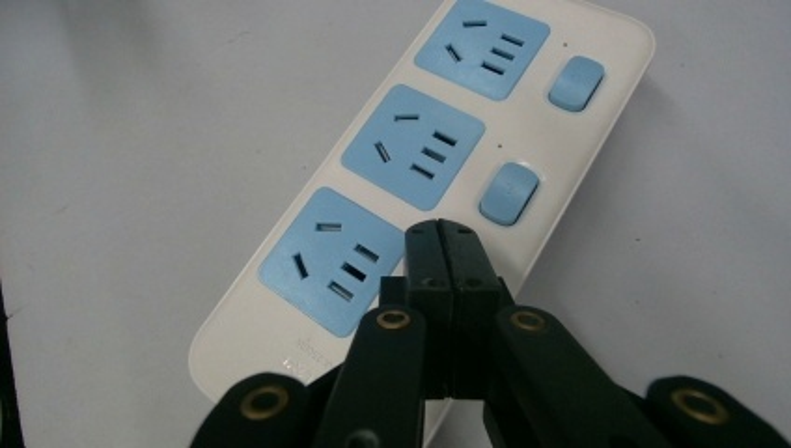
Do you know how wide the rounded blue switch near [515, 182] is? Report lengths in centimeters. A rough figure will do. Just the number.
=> 1
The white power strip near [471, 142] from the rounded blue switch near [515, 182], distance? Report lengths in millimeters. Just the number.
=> 18
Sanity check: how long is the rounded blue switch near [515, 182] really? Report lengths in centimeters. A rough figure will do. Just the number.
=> 2
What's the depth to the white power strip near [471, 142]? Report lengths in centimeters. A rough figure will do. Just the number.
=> 12
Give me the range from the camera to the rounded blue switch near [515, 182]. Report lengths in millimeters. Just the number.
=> 114
